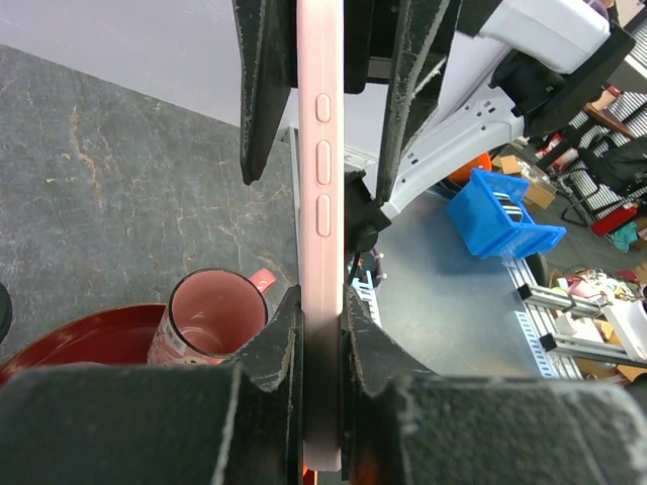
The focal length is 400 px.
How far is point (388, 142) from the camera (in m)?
0.141
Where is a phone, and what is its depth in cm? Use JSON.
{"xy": [319, 17], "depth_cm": 10.1}
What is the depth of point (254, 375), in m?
0.072
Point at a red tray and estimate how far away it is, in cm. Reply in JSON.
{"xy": [113, 337], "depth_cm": 39.5}
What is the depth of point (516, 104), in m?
0.445
